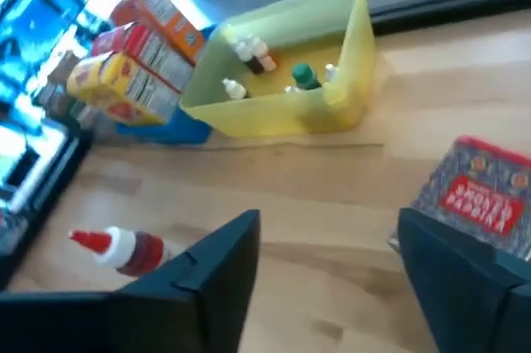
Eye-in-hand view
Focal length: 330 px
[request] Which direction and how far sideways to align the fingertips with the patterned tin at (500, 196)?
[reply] 9.2 centimeters to the right
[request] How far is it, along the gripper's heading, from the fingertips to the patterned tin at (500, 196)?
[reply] approximately 6.0 centimeters
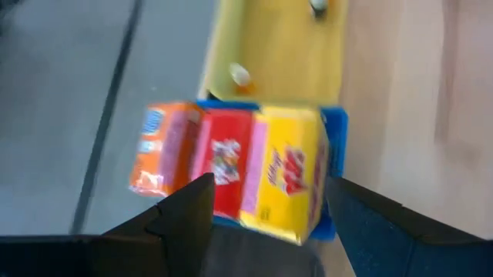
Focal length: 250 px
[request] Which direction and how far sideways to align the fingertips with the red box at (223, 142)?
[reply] 2.7 centimeters to the left
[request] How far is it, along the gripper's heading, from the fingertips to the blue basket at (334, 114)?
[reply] approximately 12.1 centimeters
